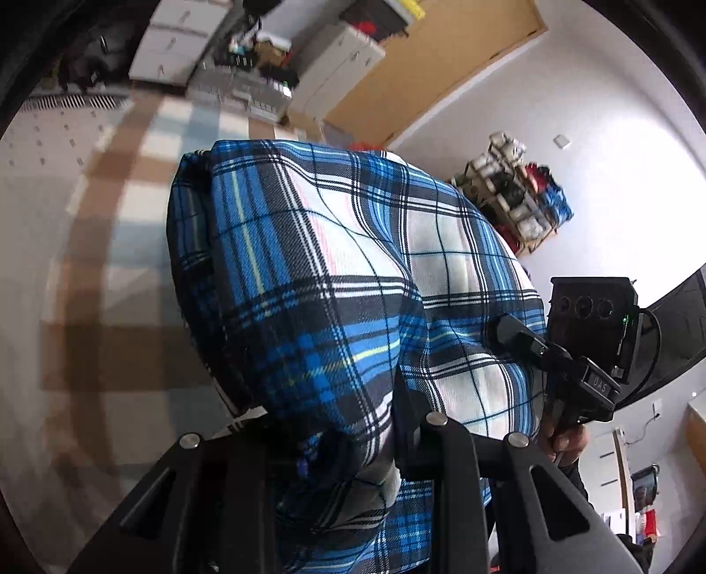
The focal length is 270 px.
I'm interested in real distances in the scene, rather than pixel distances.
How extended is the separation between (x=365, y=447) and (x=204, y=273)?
3.21 inches

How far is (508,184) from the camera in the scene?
0.93 metres

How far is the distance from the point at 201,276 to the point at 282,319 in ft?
0.14

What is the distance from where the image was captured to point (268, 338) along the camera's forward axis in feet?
0.23

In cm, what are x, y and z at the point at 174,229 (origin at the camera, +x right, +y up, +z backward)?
(-7.5, 3.0, -9.1)

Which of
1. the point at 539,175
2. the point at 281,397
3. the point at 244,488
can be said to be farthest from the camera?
the point at 539,175

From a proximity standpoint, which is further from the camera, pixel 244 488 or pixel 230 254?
pixel 230 254

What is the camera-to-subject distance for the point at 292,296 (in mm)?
73

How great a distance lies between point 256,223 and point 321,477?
84 millimetres

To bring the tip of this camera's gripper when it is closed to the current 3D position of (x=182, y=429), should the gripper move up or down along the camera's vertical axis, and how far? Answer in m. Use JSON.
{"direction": "down", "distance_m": 0.086}

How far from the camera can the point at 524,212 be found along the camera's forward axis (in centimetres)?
90.4

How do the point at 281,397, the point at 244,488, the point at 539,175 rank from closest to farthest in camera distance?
the point at 244,488 < the point at 281,397 < the point at 539,175

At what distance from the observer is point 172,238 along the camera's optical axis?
0.299 ft

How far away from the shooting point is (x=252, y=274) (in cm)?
7.4

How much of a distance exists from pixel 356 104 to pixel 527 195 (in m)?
1.44

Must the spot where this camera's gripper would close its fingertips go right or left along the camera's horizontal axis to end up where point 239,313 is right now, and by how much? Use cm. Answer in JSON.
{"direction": "left", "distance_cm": 3.2}

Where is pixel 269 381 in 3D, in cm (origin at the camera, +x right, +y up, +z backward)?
(-2.4, -2.2, -7.0)

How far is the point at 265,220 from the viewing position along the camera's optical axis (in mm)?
78

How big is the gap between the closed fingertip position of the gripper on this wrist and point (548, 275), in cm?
138.6

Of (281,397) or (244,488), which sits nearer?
(244,488)

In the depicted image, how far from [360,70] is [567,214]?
1.17 m

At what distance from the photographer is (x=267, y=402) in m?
0.07

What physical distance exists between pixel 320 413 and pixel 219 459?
0.04 m

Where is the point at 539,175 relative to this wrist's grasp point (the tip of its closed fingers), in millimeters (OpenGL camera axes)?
(774, 571, -718)

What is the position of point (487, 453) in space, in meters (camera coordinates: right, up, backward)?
(0.041, -0.047, -0.068)

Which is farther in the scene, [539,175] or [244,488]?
[539,175]

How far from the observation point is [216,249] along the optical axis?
0.07m
